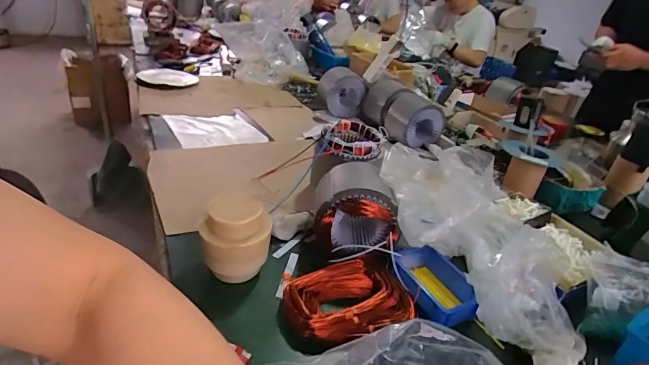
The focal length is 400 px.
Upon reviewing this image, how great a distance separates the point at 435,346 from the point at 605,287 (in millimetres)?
414

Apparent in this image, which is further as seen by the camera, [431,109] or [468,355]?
[431,109]

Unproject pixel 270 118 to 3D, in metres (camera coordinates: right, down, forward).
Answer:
(-0.201, -0.237, 1.471)

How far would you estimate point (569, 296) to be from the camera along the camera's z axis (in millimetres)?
731

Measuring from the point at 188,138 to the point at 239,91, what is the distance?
503 mm

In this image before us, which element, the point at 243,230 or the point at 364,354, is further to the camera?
the point at 243,230

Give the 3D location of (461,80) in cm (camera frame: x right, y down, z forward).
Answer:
(72.3, -54.1, 210.8)

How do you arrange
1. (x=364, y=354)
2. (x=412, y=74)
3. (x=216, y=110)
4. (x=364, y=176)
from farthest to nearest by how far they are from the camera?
1. (x=412, y=74)
2. (x=216, y=110)
3. (x=364, y=176)
4. (x=364, y=354)

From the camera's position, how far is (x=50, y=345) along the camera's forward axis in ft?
0.725

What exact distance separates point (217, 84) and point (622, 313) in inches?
59.17

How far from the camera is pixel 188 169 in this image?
3.416ft

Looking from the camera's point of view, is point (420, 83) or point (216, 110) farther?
point (420, 83)

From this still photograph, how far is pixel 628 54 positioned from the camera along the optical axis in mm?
1544

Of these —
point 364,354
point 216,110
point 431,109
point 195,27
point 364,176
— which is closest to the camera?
point 364,354

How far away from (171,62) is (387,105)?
98.9 cm

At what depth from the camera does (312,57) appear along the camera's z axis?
2.074 meters

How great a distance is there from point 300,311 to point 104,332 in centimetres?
40.2

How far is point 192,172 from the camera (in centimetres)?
104.0

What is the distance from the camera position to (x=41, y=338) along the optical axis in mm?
215

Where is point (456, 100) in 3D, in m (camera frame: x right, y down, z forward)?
(0.541, -0.337, 1.636)

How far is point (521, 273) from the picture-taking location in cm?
65.1

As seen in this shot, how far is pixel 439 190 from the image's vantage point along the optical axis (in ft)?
2.499

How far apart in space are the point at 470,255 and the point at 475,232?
2.15 inches
